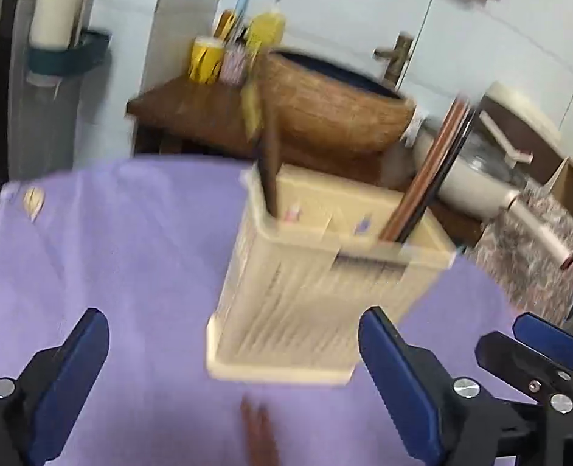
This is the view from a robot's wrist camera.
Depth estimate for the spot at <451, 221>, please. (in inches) about 28.3 in
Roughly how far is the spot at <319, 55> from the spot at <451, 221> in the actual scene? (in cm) about 61.3 cm
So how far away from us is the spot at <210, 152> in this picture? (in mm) about 748 mm
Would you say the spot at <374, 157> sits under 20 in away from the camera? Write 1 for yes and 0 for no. 0
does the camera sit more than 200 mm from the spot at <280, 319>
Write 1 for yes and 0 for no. 1
